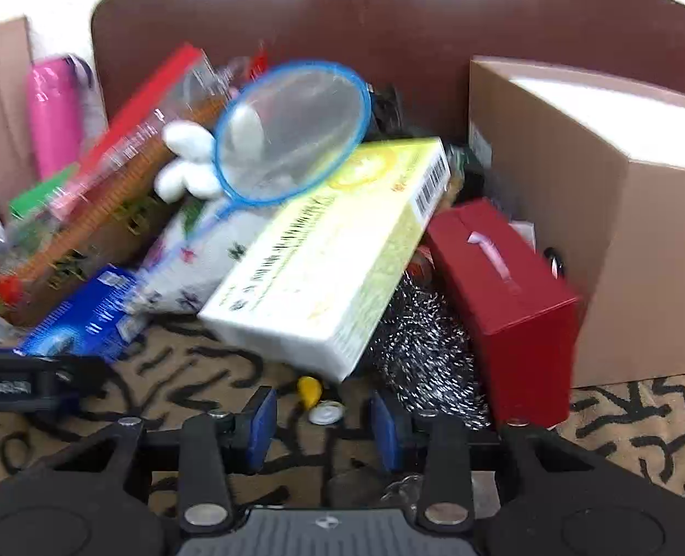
> The spot at pixel (247, 59) and the spot at pixel (553, 446): which of them is farther from the lens?
the spot at pixel (247, 59)
> Check whether the distance from the camera to the spot at pixel (125, 411) exceeds 240 mm. (Y/N)
N
> The spot at pixel (191, 132) — depth? Measure in millimeters.
217 mm
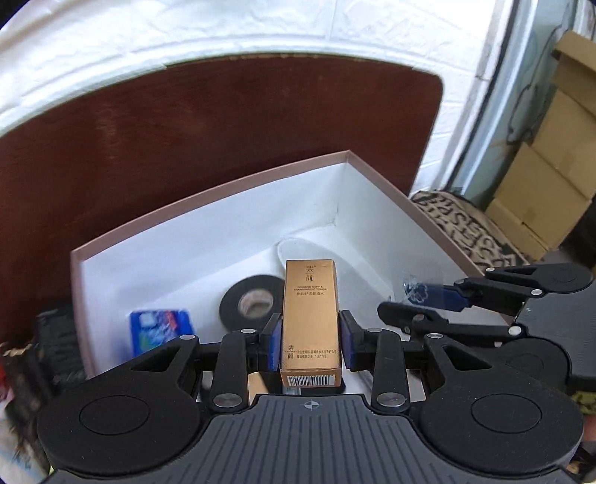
> The spot at pixel (241, 350) and the spot at pixel (383, 85): which of them is farther from the lens?
the spot at pixel (383, 85)
> Check whether the distance from the camera to the spot at pixel (402, 75) exceeds 150 mm. (Y/N)
Y
> The spot at pixel (230, 262) — depth? Measure in millimeters.
323 mm
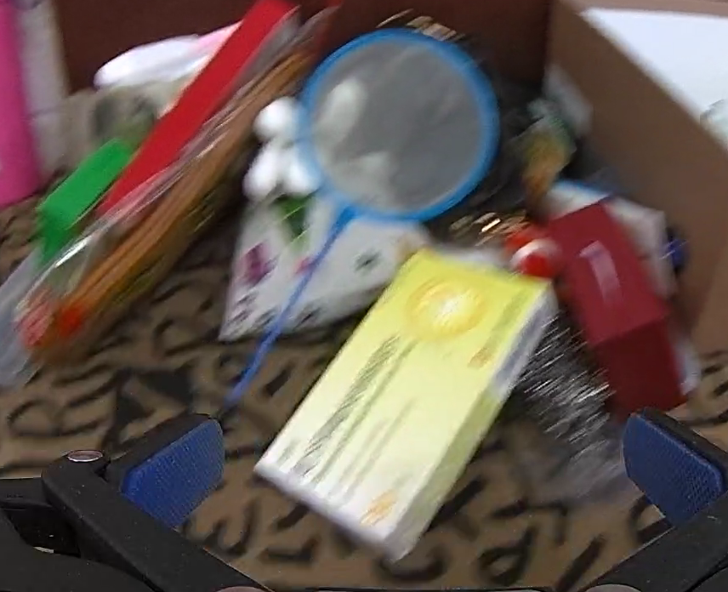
> Check whether the distance from the camera to the spot at pixel (405, 455) exceeds 100 mm. (Y/N)
Y
> The spot at pixel (683, 248) — depth? Measure in millimeters.
295 mm
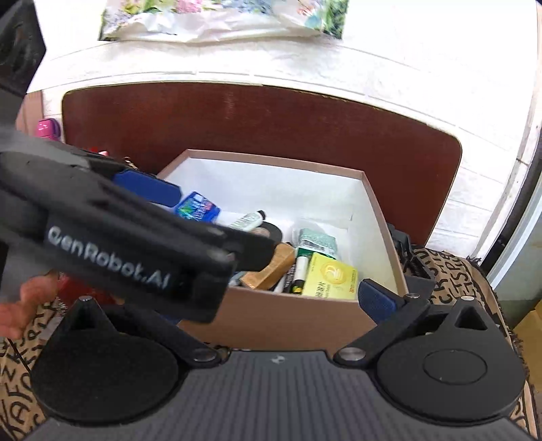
> Check whether the distance from the camera to the spot at pixel (250, 61) exceeds 300 mm. (Y/N)
Y
> The spot at pixel (342, 361) — depth? Measure in millimeters.
55 mm
